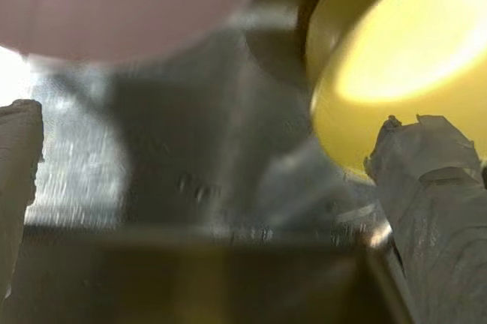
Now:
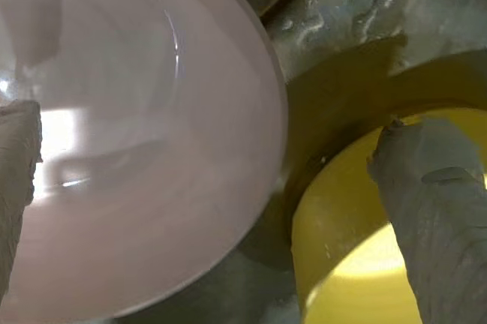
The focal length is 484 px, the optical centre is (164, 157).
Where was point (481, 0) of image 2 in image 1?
out of view
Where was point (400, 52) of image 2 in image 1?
out of view
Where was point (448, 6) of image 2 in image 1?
out of view
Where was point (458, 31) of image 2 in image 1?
out of view
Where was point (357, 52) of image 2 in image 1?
out of view
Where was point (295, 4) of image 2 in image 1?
out of view
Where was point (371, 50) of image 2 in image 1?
out of view
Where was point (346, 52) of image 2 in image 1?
out of view
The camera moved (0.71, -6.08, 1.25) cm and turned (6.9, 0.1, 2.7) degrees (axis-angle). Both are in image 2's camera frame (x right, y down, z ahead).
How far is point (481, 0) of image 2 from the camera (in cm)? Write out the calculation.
In image 1: out of view, so can't triangulate
Estimated depth ≈ 15.9 cm
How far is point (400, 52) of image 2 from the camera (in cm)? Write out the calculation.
In image 1: out of view, so can't triangulate
Estimated depth ≈ 16.6 cm
